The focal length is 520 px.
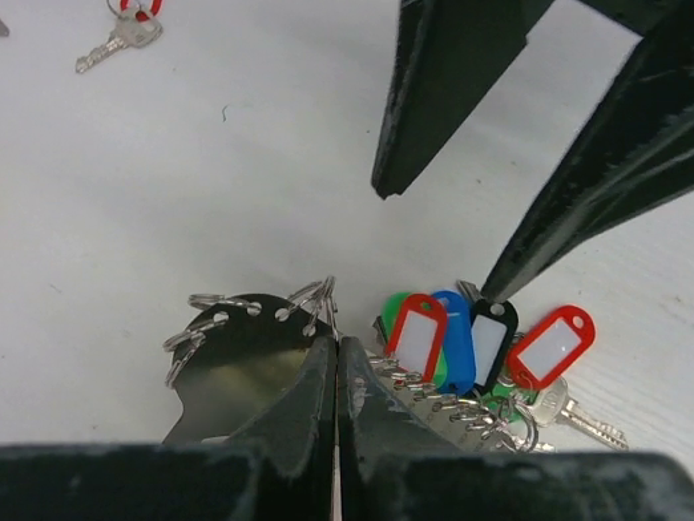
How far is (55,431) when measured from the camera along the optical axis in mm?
227

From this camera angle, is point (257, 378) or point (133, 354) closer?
point (257, 378)

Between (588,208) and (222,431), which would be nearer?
(588,208)

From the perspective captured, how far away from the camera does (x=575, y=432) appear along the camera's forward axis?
220 millimetres

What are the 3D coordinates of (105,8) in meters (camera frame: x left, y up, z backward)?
(0.139, 0.145, -0.301)

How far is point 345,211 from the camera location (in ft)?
0.841

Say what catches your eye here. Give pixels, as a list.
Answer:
- band [238, 368]

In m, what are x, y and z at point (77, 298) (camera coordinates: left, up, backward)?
(0.129, -0.018, -0.246)

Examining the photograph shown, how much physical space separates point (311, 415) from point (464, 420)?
11.6 cm

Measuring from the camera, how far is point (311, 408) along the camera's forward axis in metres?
0.091

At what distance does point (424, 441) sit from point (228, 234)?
19.7 cm

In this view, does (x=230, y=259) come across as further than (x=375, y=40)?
No

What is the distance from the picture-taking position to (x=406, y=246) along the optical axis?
0.819 feet

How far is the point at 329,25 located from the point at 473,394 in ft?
0.692

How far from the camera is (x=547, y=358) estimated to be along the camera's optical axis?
228 millimetres

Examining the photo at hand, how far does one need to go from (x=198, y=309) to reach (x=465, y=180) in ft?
0.473

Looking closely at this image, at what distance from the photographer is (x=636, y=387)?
8.89 inches

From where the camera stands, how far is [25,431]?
22.7 cm
